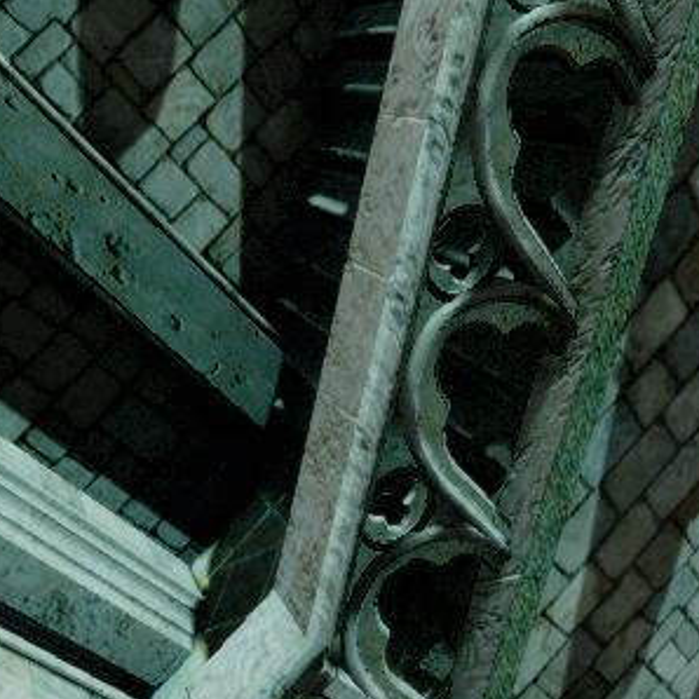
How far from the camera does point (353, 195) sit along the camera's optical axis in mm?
4878

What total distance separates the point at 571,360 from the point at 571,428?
0.30 m

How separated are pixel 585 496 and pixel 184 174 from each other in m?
3.14

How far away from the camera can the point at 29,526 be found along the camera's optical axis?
440 centimetres

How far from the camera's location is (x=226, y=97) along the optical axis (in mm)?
4889

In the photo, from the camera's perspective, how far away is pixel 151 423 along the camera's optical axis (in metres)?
5.45

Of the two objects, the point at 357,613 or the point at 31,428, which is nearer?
the point at 357,613

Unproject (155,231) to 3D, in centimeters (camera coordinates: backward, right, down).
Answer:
(-473, -126, -78)

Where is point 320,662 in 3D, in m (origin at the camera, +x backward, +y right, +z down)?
(-3.27, -0.14, 1.30)

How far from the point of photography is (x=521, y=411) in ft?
11.9

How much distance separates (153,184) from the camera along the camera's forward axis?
15.9 ft

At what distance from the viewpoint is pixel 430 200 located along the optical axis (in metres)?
2.65

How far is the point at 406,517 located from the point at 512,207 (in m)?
1.40

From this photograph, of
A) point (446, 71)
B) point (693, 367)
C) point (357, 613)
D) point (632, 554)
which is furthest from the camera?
point (632, 554)

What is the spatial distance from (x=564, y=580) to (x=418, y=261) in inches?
89.3

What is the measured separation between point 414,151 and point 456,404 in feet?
5.33

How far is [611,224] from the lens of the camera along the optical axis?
3.27 m

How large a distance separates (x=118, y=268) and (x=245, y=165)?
1.17 meters

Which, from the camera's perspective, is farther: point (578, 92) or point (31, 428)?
point (31, 428)

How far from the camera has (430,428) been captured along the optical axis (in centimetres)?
323

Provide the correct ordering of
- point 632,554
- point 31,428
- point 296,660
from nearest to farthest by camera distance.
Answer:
point 296,660 → point 632,554 → point 31,428

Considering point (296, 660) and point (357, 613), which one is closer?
point (296, 660)

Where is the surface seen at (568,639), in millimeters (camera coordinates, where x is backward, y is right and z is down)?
(-4356, 1172, 1560)
